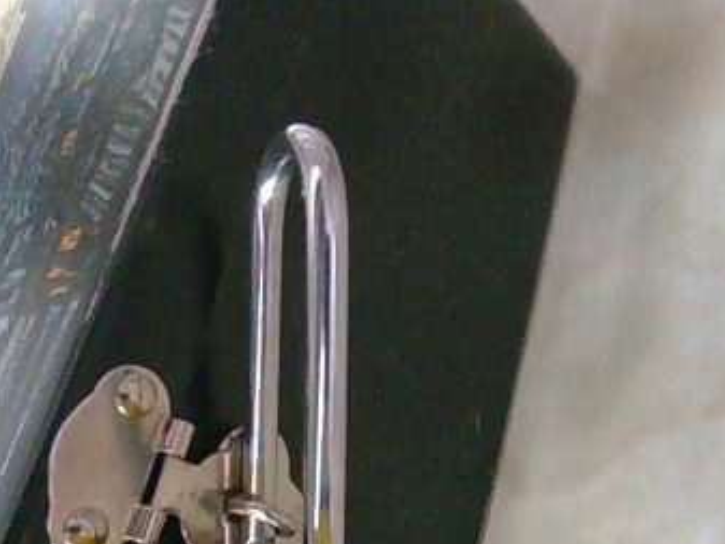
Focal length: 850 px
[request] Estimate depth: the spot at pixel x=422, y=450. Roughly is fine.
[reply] About 14 centimetres.
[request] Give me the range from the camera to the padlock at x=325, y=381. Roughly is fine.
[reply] About 9 centimetres.
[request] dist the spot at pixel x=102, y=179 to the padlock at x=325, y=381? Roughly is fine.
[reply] About 4 centimetres.
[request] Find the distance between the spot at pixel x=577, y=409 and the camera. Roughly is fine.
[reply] About 15 centimetres.
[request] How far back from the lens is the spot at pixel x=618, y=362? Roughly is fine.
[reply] About 15 centimetres.
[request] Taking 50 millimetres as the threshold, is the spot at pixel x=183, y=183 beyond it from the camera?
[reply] Yes.
